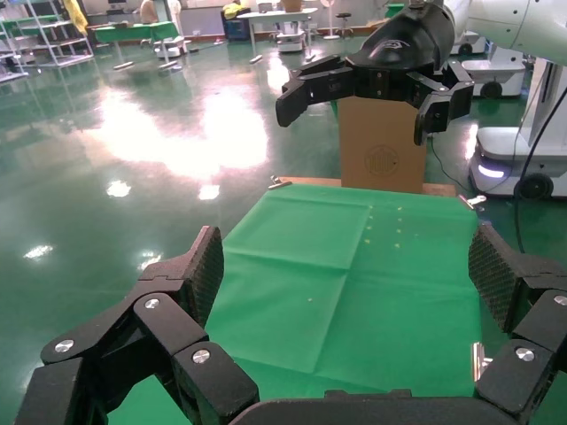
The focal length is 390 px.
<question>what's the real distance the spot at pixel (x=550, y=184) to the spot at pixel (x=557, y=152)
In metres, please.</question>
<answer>0.19</answer>
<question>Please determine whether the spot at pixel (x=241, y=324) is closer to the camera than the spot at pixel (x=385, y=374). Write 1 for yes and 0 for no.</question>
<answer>0</answer>
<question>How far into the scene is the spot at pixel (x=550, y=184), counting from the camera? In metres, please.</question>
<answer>1.98</answer>
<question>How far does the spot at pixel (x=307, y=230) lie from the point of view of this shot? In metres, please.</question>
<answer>0.95</answer>
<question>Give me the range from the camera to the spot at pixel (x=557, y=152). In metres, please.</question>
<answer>1.88</answer>
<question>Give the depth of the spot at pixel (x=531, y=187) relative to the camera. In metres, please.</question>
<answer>2.02</answer>
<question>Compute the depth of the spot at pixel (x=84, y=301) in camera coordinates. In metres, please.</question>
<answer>1.95</answer>
